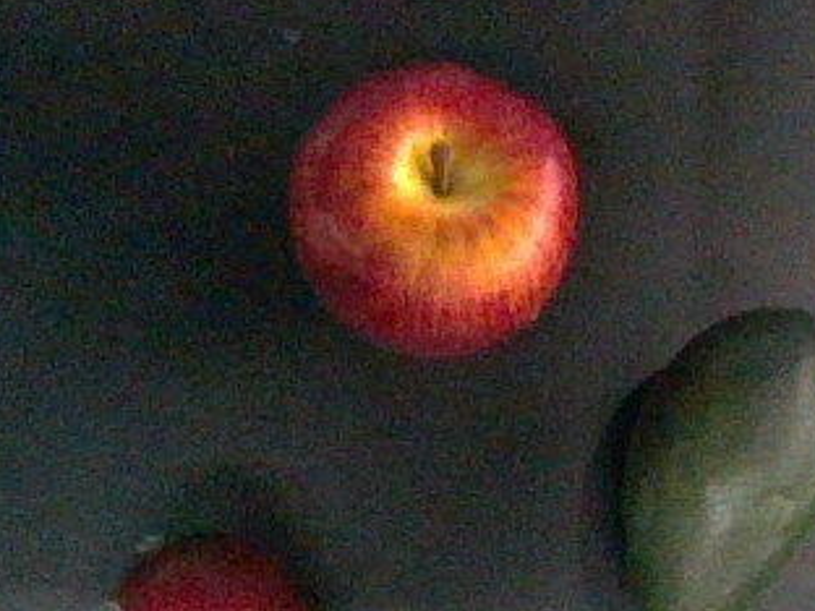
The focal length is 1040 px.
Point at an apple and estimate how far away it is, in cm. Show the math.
Position in the image: (432, 210)
Edges: (301, 143), (565, 275)
Apparent span = √((565 − 301)² + (275 − 143)²) = 295 px
Actual span ≈ 8.2 cm
Depth = focal length × actual span ÷ apparent span = 1040 × 8.2 ÷ 295 = 28.9 cm
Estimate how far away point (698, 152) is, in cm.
34.5
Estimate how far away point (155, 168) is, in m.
0.339
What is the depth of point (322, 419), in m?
0.320
